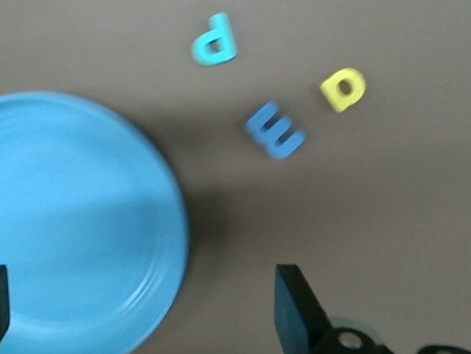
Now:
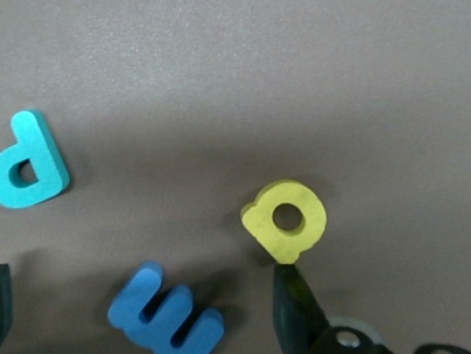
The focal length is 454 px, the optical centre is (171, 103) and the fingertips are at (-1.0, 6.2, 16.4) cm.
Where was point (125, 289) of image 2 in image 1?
[258, 111]
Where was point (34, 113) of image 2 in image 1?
[223, 15]
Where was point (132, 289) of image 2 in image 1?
[261, 111]
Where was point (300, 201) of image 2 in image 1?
[352, 79]
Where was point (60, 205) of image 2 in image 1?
[228, 66]
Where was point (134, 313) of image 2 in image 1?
[259, 125]
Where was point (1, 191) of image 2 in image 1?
[199, 55]
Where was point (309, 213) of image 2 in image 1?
[357, 85]
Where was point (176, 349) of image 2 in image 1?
[277, 147]
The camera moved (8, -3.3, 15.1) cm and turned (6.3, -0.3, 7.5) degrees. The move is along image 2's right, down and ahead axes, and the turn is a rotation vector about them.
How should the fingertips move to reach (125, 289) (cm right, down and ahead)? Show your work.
Match in image 1: (258, 111)
Lens distortion: small
With the camera's turn undone = (258, 111) rotated by (-6.3, 0.3, -7.5) degrees = (265, 149)
Parallax in x = 265 - 125 = 140 px
Pixels from centre = 265 - 171 = 94 px
Depth = (focal length × move right - pixels from centre × move ahead) / parallax = (454 × 8 - 94 × 15.1) / 140 = (3632 - 1419.4) / 140 = 2212.6 / 140 = 15.8 cm
Right of the camera = (x - centre x) × depth / focal length = (125 - 171) × 15.8 / 454 = -1.6 cm
Down from the camera = (y - centre y) × depth / focal length = (289 - 103) × 15.8 / 454 = 6.5 cm
Offset = (right, down, depth) - fingertips = (-1.6, 6.5, 15.8) - (-1.0, 6.2, 16.4) = (-0.6, 0.3, -0.6) cm
Between the fingers? yes
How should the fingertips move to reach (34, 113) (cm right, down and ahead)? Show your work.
Match in image 1: (223, 15)
Lens distortion: small
With the camera's turn undone = (223, 15) rotated by (-6.3, 0.3, -7.5) degrees = (216, 60)
Parallax in x = 216 - 34 = 182 px
Pixels from centre = 216 - 171 = 45 px
Depth = (focal length × move right - pixels from centre × move ahead) / parallax = (454 × 8 - 45 × 15.1) / 182 = (3632 - 679.5) / 182 = 2952.5 / 182 = 16.2 cm
Right of the camera = (x - centre x) × depth / focal length = (34 - 171) × 16.2 / 454 = -4.9 cm
Down from the camera = (y - centre y) × depth / focal length = (113 - 103) × 16.2 / 454 = 0.4 cm
Offset = (right, down, depth) - fingertips = (-4.9, 0.4, 16.2) - (-1.0, 6.2, 16.4) = (-3.9, -5.8, -0.2) cm
Between the fingers? no
